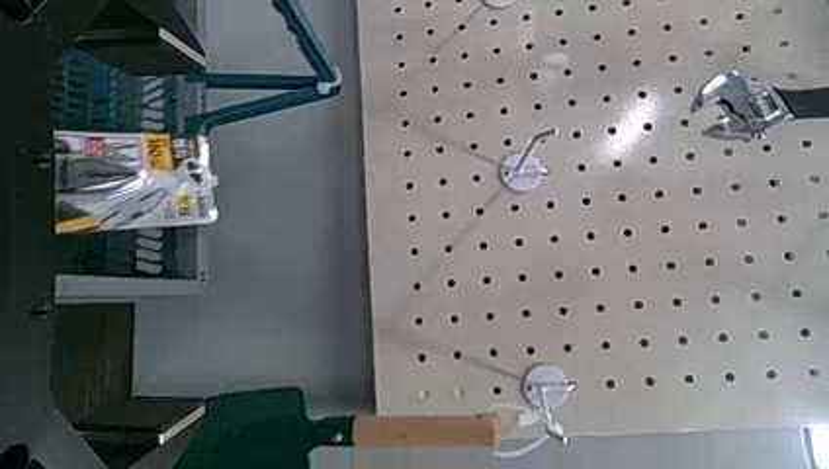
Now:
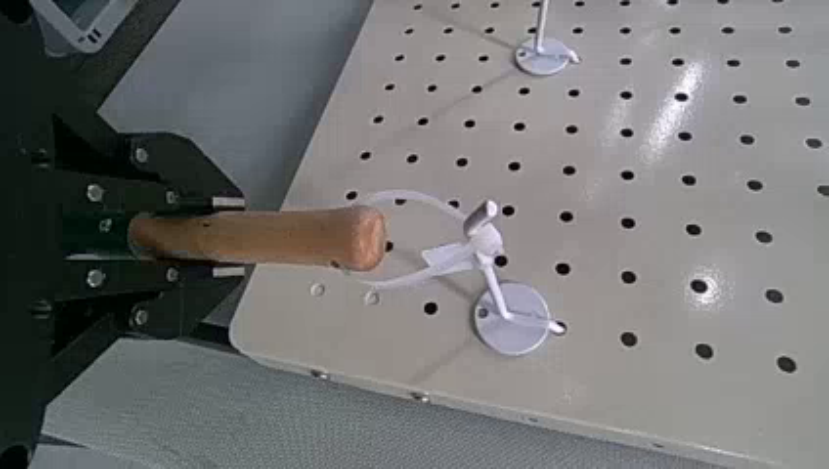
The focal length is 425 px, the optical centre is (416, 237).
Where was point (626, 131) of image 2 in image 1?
[590, 235]
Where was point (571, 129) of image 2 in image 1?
[554, 239]
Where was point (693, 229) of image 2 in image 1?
[638, 305]
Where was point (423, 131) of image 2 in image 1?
[451, 258]
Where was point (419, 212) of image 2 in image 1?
[469, 325]
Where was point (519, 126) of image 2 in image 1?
[518, 241]
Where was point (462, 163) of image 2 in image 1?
[487, 281]
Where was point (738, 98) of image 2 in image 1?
[658, 194]
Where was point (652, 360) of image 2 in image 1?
[623, 393]
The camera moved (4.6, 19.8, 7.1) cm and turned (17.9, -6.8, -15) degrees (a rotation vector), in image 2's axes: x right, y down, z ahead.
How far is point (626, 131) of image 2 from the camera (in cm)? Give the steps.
Same point in image 1: (590, 235)
Lens distortion: small
With the camera's turn undone = (590, 235) rotated by (-17.9, 6.8, 15) degrees = (642, 435)
Shift in y = 435 - 131 = 304 px
Pixels from centre = 435 - 237 = 198 px
Depth = (focal length * move down - pixels from centre * move ahead) / shift = (425 * 19.8 - 198 * 7.1) / 304 = (8415 - 1405.8) / 304 = 7009.2 / 304 = 23.1 cm
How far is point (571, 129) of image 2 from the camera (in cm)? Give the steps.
Same point in image 1: (554, 239)
Lens distortion: small
With the camera's turn undone = (554, 239) rotated by (-17.9, 6.8, 15) degrees = (599, 427)
Shift in y = 427 - 129 = 298 px
Pixels from centre = 427 - 237 = 190 px
Depth = (focal length * move down - pixels from centre * move ahead) / shift = (425 * 19.8 - 190 * 7.1) / 298 = (8415 - 1349) / 298 = 7066 / 298 = 23.7 cm
